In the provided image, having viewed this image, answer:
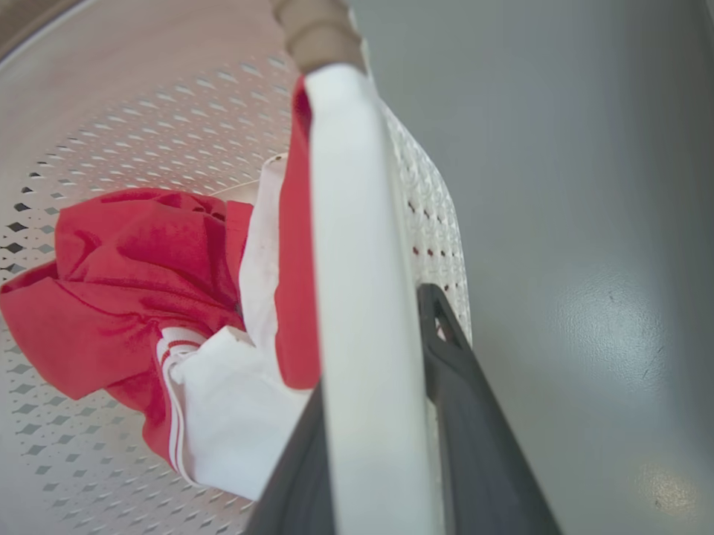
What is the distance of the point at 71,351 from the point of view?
20.1cm

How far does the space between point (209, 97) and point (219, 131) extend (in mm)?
24

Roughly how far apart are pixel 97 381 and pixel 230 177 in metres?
0.137

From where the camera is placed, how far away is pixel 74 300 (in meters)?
0.198

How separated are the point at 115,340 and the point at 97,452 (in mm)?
94

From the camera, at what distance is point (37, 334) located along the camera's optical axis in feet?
0.674

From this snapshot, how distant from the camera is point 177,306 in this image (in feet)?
0.641

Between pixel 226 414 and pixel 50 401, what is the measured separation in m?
0.135

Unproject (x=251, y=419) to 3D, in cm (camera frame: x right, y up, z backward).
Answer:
(-4.9, -7.2, -17.5)

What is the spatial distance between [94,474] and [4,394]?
0.232 ft

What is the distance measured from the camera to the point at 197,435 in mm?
187

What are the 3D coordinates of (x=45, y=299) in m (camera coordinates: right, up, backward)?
(-0.165, -0.017, -0.203)

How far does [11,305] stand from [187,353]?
112 millimetres

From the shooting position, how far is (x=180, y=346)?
18.8 centimetres

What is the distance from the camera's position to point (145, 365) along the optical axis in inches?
7.72

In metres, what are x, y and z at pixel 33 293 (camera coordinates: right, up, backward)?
(-0.175, -0.014, -0.206)

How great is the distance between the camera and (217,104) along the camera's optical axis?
189 mm

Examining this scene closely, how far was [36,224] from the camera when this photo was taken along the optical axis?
232 mm
